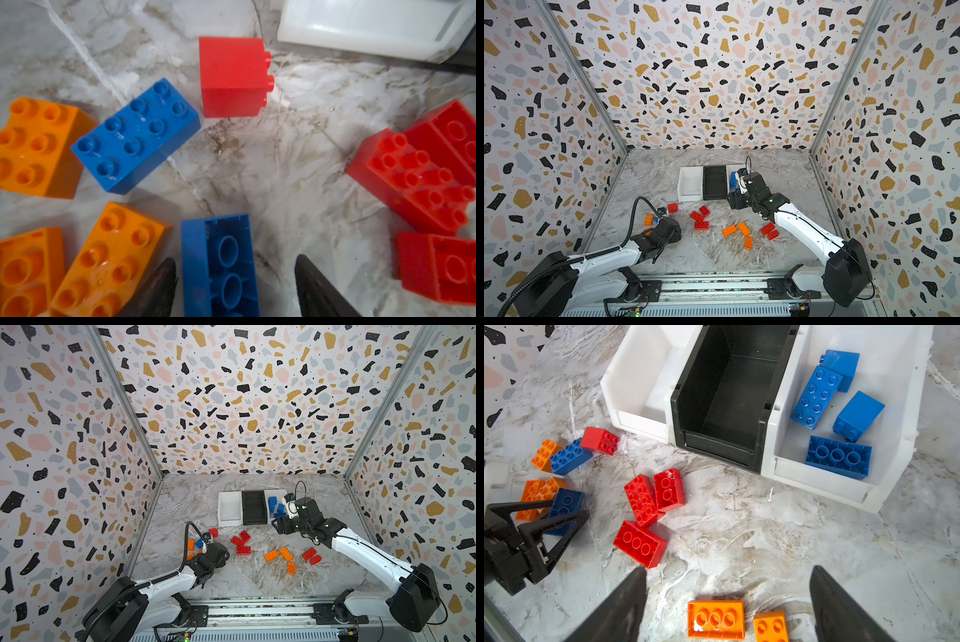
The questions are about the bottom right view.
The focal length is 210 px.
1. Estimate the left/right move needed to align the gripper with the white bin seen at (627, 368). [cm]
left 14.7 cm
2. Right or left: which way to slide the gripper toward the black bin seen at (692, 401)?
left
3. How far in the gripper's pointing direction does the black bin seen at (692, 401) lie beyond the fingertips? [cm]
approx. 21.9 cm
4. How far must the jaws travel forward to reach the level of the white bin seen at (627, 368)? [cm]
approx. 27.8 cm
